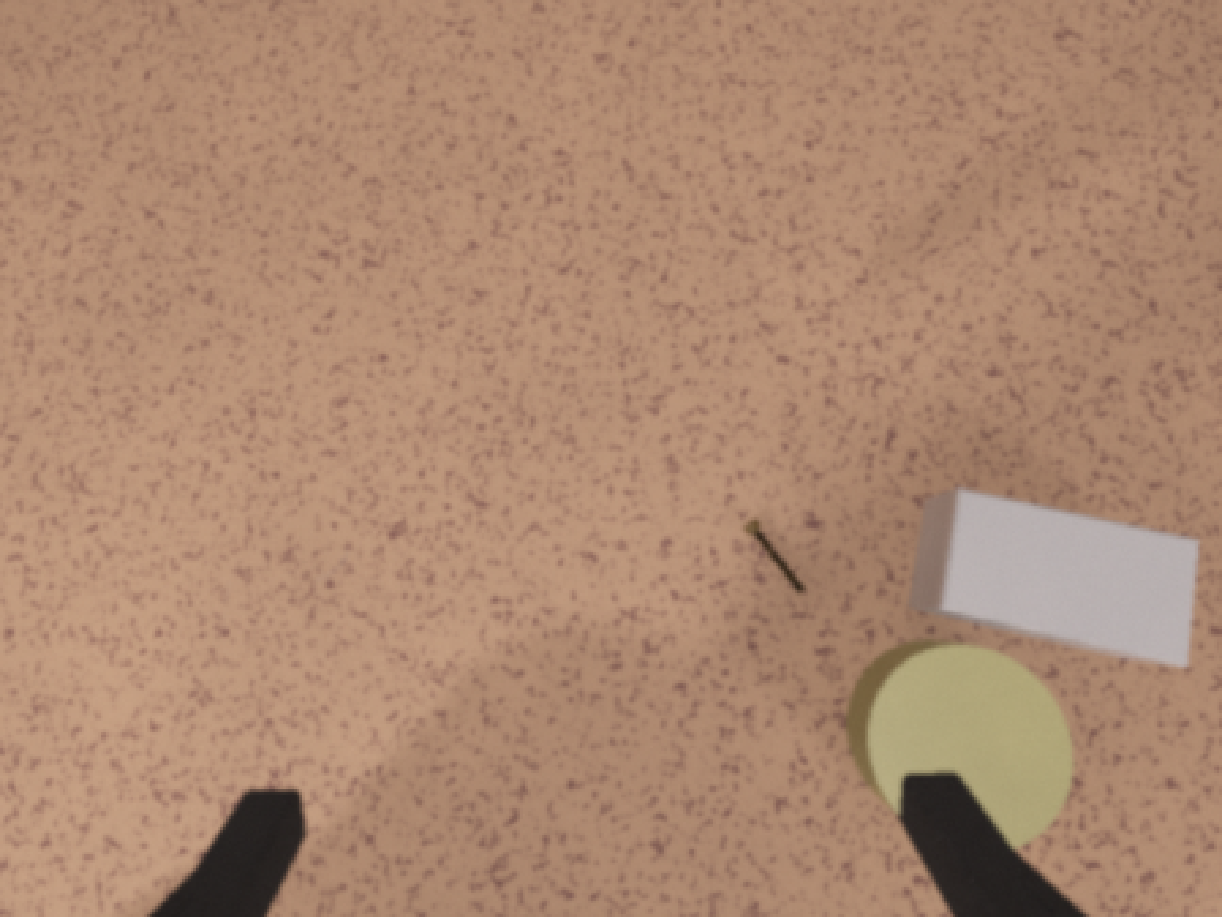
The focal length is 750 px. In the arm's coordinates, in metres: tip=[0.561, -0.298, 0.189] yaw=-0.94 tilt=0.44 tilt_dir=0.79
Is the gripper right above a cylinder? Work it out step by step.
Cylinder: pixel (962, 730)
Spot straight below the gripper: (628, 705)
Error right in the image ~ 0.081 m
Error up in the image ~ -0.005 m
Image right, in the arm's axes = (cos(yaw), sin(yaw)) = (cos(-0.94), sin(-0.94)) = (0.590, -0.808)
Image up, in the arm's axes = (-sin(yaw), cos(yaw)) = (0.808, 0.590)
Move = error right * image right + error up * image up = 0.081 * (0.590, -0.808) + (-0.005) * (0.808, 0.590) = (0.044, -0.068) m
New position = tip + move = (0.561, -0.298) + (0.044, -0.068) = (0.605, -0.366) m
Length of the move = sqrt(0.044**2 + (-0.068)**2) = 0.081 m
Lined up (within 0.02 m)? 0.081 >= 0.02, so no
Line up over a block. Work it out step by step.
Block: pixel (1057, 575)
Spot straight below the gripper: (628, 705)
Error right in the image ~ 0.105 m
Error up in the image ~ 0.031 m
Image right, in the arm's axes = (cos(yaw), sin(yaw)) = (cos(-0.94), sin(-0.94)) = (0.590, -0.808)
Image up, in the arm's axes = (-sin(yaw), cos(yaw)) = (0.808, 0.590)
Move = error right * image right + error up * image up = 0.105 * (0.590, -0.808) + 0.031 * (0.808, 0.590) = (0.087, -0.067) m
New position = tip + move = (0.561, -0.298) + (0.087, -0.067) = (0.648, -0.365) m
Length of the move = sqrt(0.087**2 + (-0.067)**2) = 0.110 m
Already lined up (within 0.02 m)? 0.110 >= 0.02, so no
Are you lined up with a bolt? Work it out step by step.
Bolt: pixel (768, 548)
Spot straight below the gripper: (628, 705)
Error right in the image ~ 0.041 m
Error up in the image ~ 0.041 m
Image right, in the arm's axes = (cos(yaw), sin(yaw)) = (cos(-0.94), sin(-0.94)) = (0.590, -0.808)
Image up, in the arm's axes = (-sin(yaw), cos(yaw)) = (0.808, 0.590)
Move = error right * image right + error up * image up = 0.041 * (0.590, -0.808) + 0.041 * (0.808, 0.590) = (0.057, -0.009) m
New position = tip + move = (0.561, -0.298) + (0.057, -0.009) = (0.618, -0.307) m
Length of the move = sqrt(0.057**2 + (-0.009)**2) = 0.058 m
Lined up (within 0.02 m)? 0.058 >= 0.02, so no
